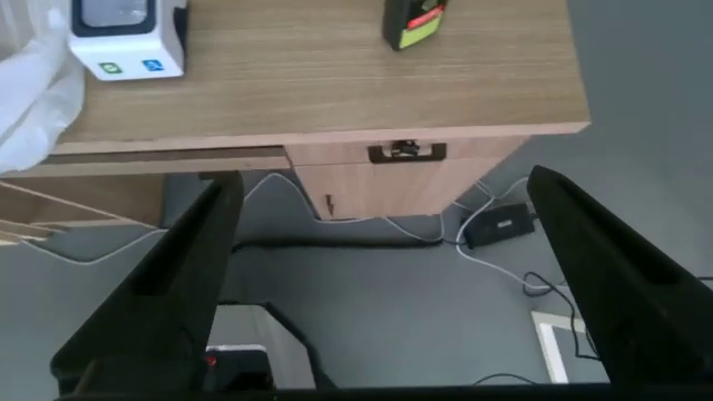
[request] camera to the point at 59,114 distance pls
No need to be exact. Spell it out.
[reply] thirty-eight centimetres
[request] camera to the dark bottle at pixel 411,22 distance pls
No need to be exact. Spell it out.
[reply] thirty-nine centimetres
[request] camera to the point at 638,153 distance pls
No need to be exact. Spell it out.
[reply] one hundred twenty-two centimetres
